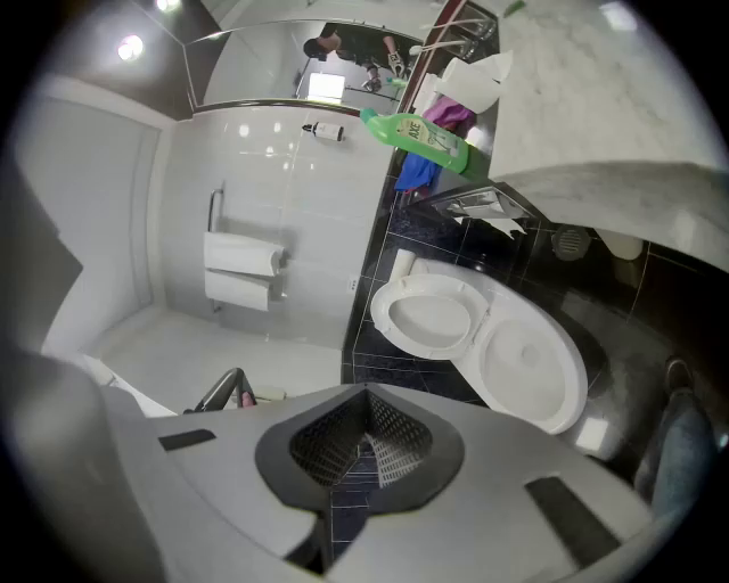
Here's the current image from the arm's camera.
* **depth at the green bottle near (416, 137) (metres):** 0.254
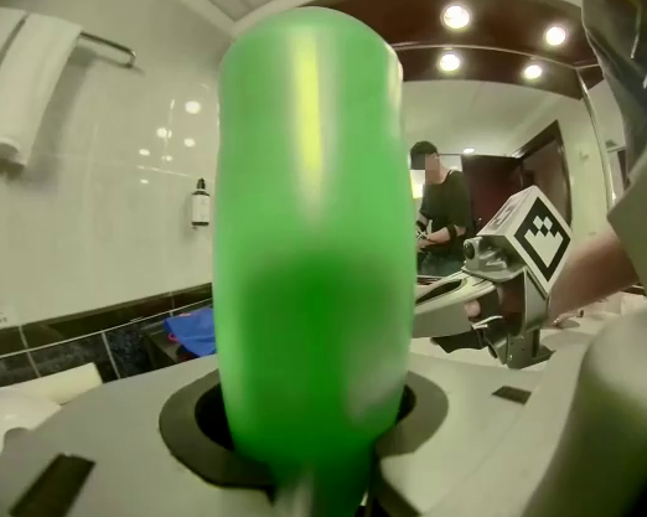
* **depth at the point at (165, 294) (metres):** 0.484
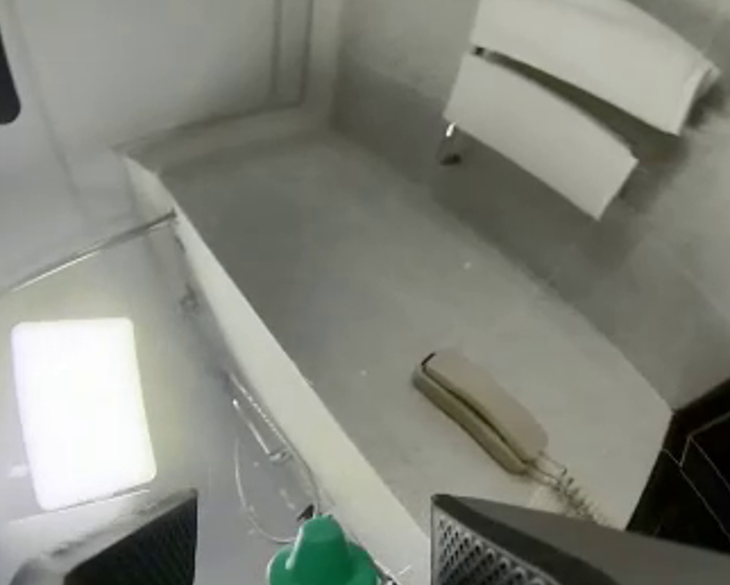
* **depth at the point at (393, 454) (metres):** 0.451
